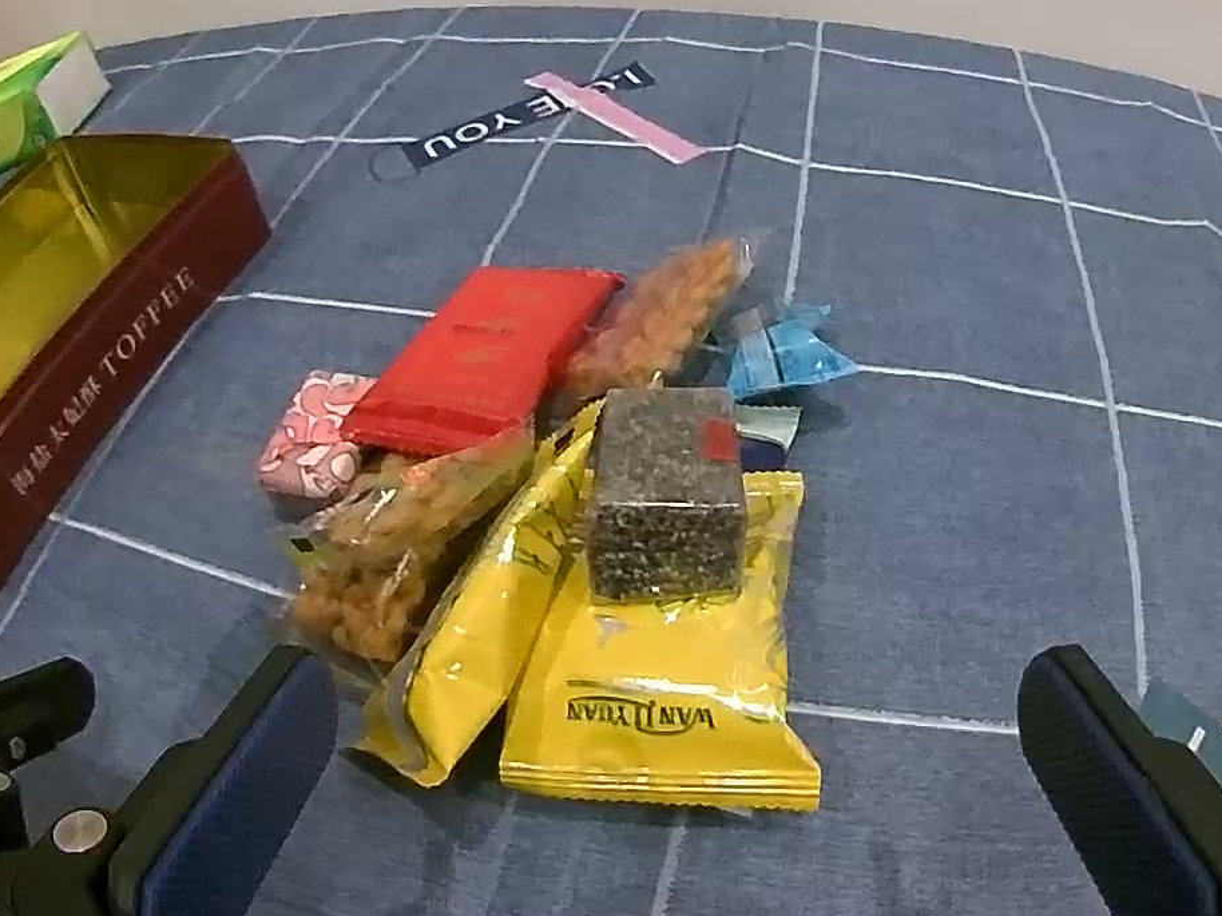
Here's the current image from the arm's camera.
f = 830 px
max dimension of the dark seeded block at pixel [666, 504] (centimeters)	5.5
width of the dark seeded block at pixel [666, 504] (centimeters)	3.5
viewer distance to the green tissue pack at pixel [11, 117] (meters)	0.413
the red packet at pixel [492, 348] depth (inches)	10.5
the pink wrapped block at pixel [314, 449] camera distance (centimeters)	24.1
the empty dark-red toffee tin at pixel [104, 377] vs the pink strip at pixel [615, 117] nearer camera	empty dark-red toffee tin
